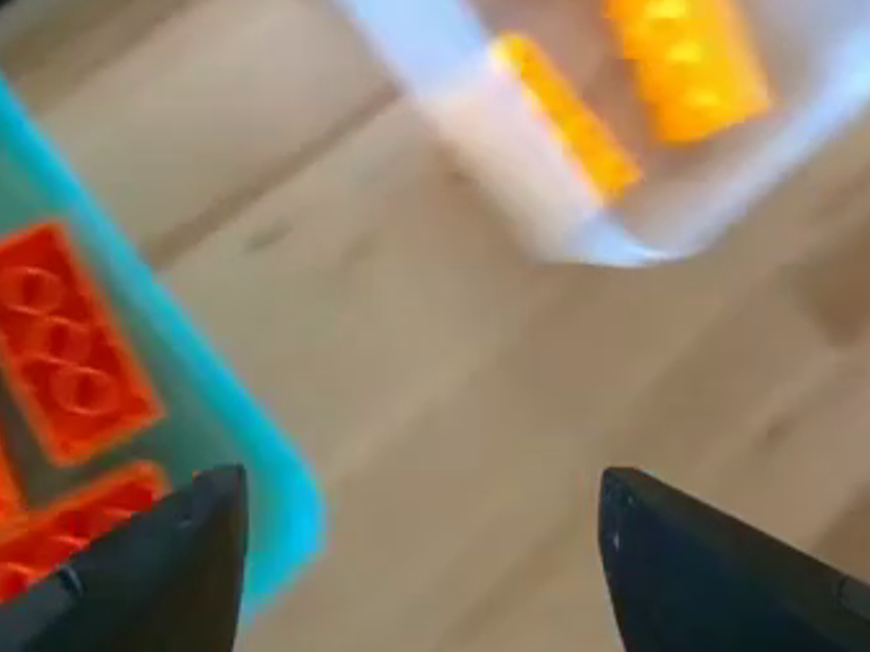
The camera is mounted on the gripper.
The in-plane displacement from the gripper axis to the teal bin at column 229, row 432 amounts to 5.2 centimeters to the left and 5.3 centimeters down.
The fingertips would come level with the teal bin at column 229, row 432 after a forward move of 14.1 centimeters.
